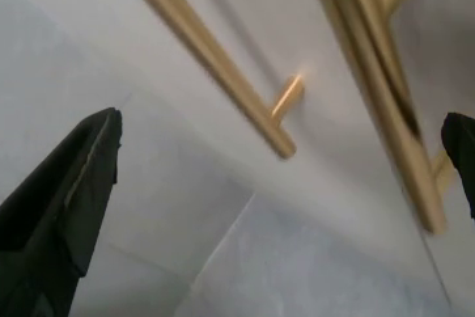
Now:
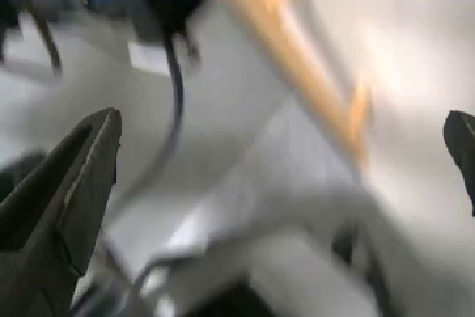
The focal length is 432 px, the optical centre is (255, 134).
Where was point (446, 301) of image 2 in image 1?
out of view
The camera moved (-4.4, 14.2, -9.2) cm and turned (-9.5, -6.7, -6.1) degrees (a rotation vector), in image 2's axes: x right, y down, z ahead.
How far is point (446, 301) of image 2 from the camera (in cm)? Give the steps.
Match in image 1: out of view, so can't triangulate
Estimated depth: about 67.1 cm
